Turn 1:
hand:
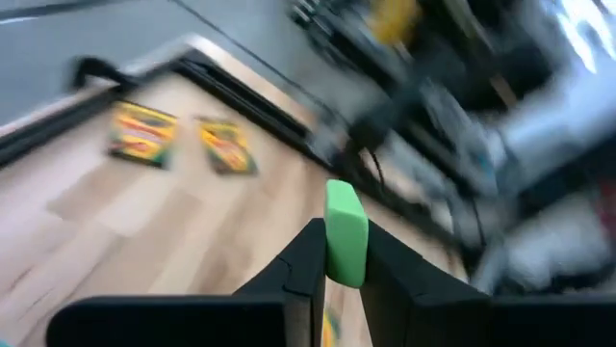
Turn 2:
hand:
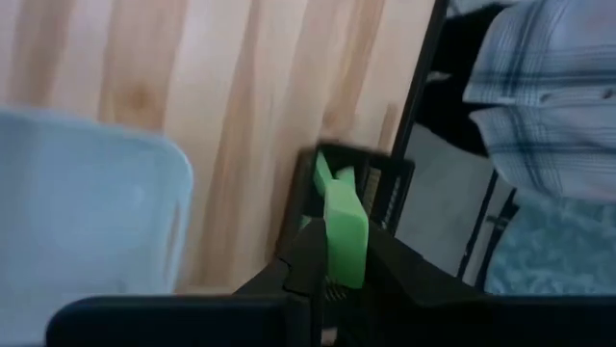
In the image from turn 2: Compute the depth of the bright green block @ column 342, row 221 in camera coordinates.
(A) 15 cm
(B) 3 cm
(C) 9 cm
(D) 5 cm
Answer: (C)
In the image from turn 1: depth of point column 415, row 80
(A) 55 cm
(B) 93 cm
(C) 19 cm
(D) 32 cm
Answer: (A)
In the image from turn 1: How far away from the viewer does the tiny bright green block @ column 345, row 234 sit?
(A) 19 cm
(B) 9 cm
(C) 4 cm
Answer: (B)
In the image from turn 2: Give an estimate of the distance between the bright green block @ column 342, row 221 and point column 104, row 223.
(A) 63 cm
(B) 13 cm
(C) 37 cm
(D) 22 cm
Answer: (D)
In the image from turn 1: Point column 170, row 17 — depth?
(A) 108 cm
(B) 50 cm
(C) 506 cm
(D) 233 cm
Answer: (D)
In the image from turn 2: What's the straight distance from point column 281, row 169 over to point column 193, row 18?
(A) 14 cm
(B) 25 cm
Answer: (A)
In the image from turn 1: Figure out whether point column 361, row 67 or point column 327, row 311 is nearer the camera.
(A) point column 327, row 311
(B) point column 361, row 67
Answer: (A)
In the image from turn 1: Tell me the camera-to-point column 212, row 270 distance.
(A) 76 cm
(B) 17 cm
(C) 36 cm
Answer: (C)
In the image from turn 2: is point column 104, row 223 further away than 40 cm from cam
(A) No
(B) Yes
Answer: (A)
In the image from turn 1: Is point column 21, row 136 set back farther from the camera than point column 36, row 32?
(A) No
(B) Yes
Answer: (A)
